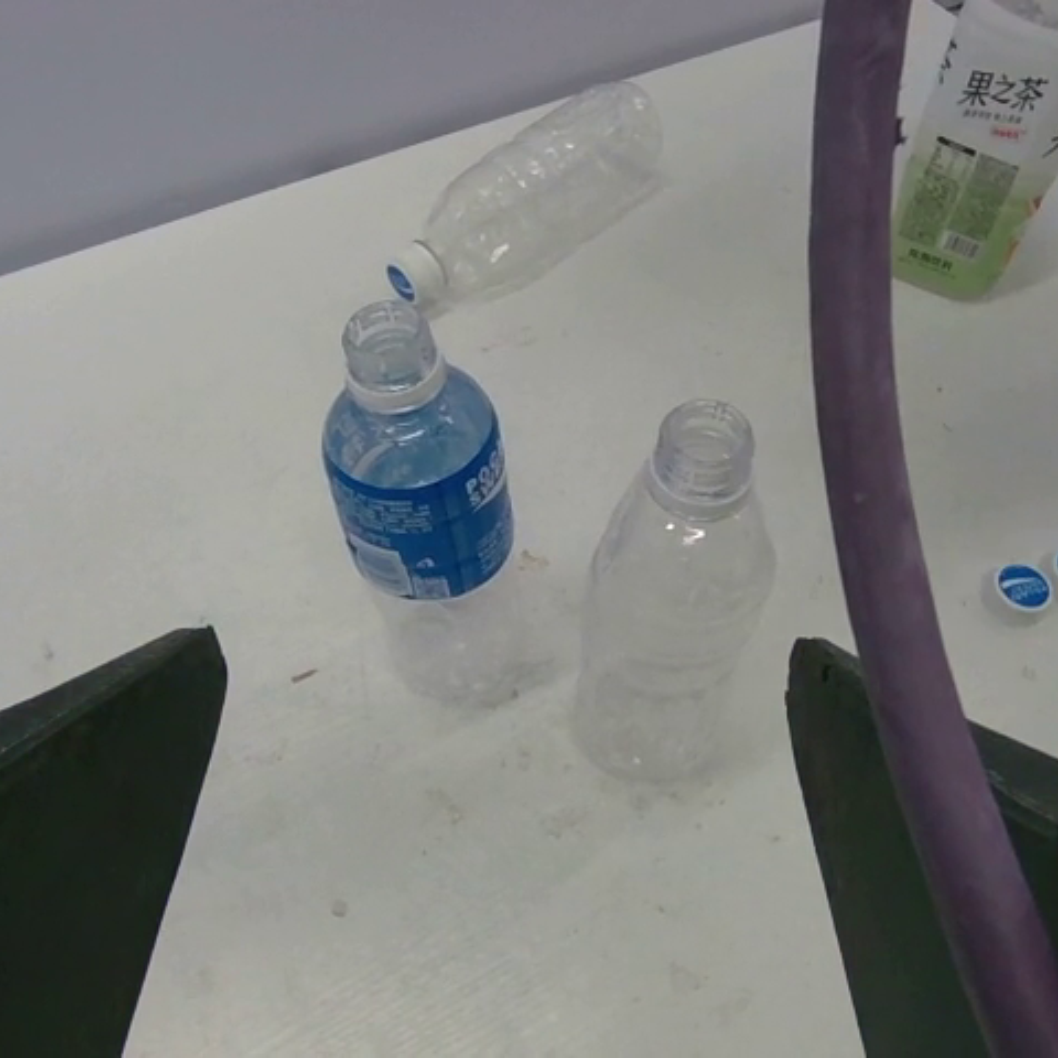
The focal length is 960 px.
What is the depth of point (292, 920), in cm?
39.0
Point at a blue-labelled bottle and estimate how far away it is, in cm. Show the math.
Position in the image: (413, 428)
Edge pixels: (339, 517), (505, 491)
Size in the image = √((505 − 339)² + (517 − 491)²) = 168 px
Physical size ≈ 5.8 cm
Depth = focal length × physical size / size in the image = 960 × 5.8 / 168 = 33.1 cm
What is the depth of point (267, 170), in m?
0.653
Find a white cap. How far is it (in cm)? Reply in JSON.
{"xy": [419, 265], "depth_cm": 55.8}
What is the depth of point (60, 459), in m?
0.520
